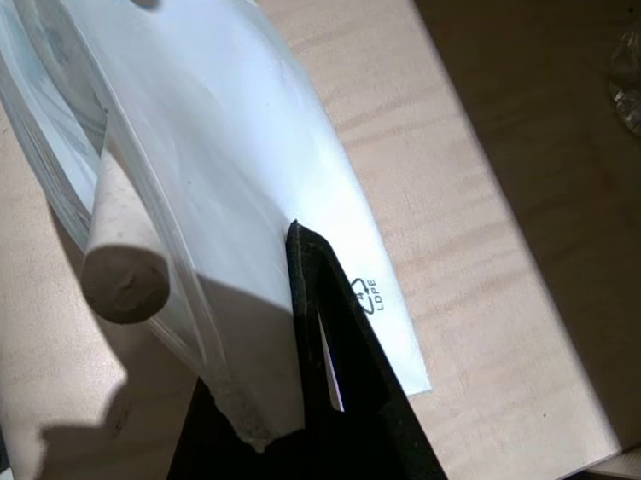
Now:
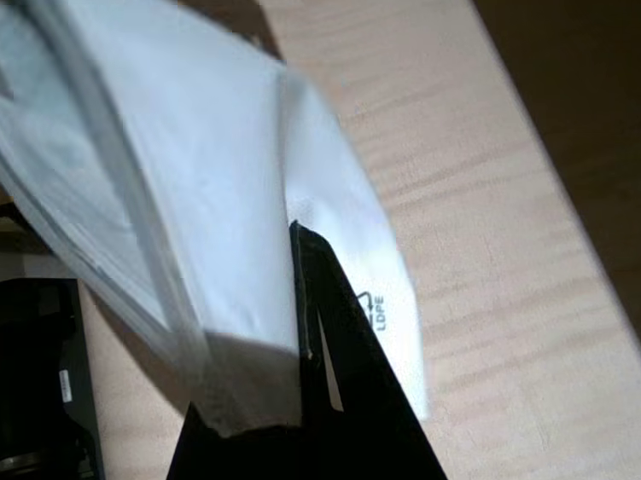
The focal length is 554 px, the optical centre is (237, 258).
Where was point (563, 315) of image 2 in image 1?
[478, 261]
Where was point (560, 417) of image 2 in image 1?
[478, 361]
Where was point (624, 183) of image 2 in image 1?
[528, 127]
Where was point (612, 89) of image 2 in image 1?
[515, 31]
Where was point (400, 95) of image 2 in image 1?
[312, 34]
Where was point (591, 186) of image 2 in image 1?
[499, 130]
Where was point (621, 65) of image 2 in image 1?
[522, 7]
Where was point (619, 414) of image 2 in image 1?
[528, 353]
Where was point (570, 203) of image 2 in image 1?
[480, 148]
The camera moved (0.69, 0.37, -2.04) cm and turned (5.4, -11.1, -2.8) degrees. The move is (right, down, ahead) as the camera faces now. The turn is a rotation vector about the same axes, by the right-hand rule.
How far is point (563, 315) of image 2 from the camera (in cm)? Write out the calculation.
In image 1: (478, 261)
Lens distortion: small
Corrected for the turn = (478, 261) rotated by (-5.4, 11.1, 2.8) degrees = (620, 333)
Parallax in x = 620 − 563 = 57 px
Pixels from centre = 620 − 237 = 383 px
Depth = (focal length × move right − pixels from centre × move ahead) / parallax = (554 × 0.69 − 383 × (-2.04)) / 57 = (382.26 − (-781.32)) / 57 = 1163.58 / 57 = 20.4 cm
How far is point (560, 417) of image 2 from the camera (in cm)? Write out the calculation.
In image 1: (478, 361)
Lens distortion: small
Corrected for the turn = (478, 361) rotated by (-5.4, 11.1, 2.8) degrees = (620, 448)
Parallax in x = 620 − 560 = 60 px
Pixels from centre = 620 − 237 = 383 px
Depth = (focal length × move right − pixels from centre × move ahead) / parallax = (554 × 0.69 − 383 × (-2.04)) / 60 = (382.26 − (-781.32)) / 60 = 1163.58 / 60 = 19.4 cm
